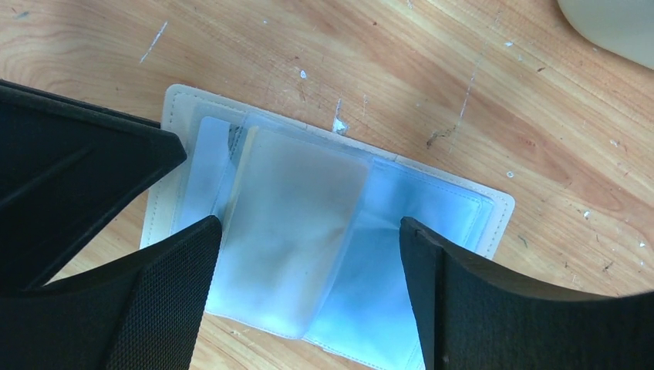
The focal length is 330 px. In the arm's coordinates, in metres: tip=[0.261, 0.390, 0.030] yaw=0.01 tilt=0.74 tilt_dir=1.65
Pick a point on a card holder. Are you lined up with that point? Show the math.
Card holder: at (309, 194)
Spot straight below the gripper: (311, 223)
Error right in the image ≈ -0.001 m
Error up in the image ≈ 0.013 m
Image right, in the arm's axes = (cos(yaw), sin(yaw)) = (cos(0.01), sin(0.01)) = (1.000, 0.010)
Image up, in the arm's axes = (-sin(yaw), cos(yaw)) = (-0.010, 1.000)
Move = error right × image right + error up × image up = -0.001 × (1.000, 0.010) + 0.013 × (-0.010, 1.000) = (-0.001, 0.013) m
Target = tip + move = (0.261, 0.390) + (-0.001, 0.013) = (0.260, 0.403) m
Distance to move = √((-0.001)² + 0.013²) = 0.013 m
Lined up (within 0.02 m)? 0.013 < 0.02, so yes
